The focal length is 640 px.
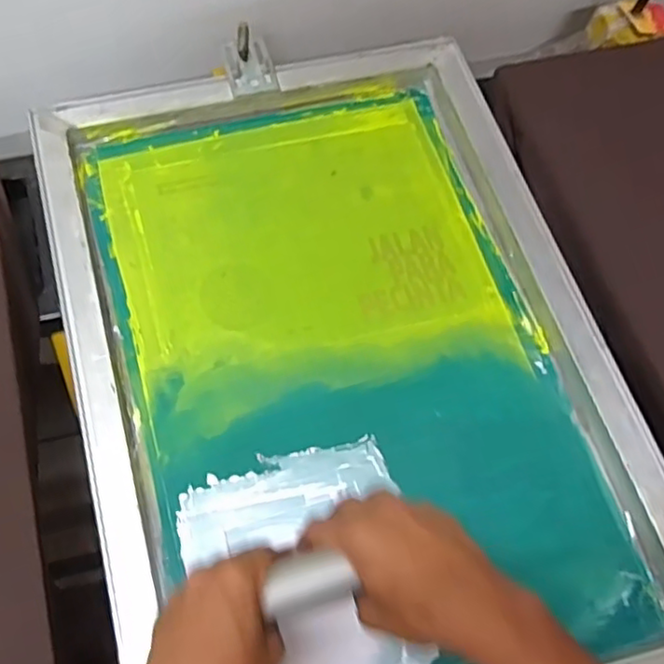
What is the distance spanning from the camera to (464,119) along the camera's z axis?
0.72 metres

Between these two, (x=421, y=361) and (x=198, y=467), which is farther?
(x=421, y=361)

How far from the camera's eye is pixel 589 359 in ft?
1.99

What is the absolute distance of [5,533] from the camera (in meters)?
0.57

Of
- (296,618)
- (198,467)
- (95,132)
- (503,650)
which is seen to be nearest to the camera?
(503,650)

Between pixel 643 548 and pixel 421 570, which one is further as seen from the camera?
pixel 643 548

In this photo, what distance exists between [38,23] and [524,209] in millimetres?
586

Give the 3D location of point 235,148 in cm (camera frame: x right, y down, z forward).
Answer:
(-10.4, -19.1, 69.1)

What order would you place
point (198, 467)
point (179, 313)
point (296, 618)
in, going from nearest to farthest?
point (296, 618) < point (198, 467) < point (179, 313)

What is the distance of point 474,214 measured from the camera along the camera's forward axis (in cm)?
69.3

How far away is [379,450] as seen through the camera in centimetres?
56.3

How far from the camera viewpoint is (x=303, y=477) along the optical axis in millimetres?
543

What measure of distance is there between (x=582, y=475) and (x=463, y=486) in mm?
105

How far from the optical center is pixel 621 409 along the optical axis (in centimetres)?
58.5

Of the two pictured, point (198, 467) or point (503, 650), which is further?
point (198, 467)

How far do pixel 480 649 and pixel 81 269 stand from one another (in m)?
0.45

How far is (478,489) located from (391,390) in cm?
11.4

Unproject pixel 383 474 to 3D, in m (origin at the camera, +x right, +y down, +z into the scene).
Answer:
(0.044, 0.124, 0.554)

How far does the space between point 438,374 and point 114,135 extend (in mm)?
415

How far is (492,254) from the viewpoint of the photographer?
0.68m

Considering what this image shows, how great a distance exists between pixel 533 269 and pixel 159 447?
1.272 ft

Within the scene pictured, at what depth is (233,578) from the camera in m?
0.35

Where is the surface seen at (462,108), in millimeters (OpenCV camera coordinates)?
(131, -230, 726)
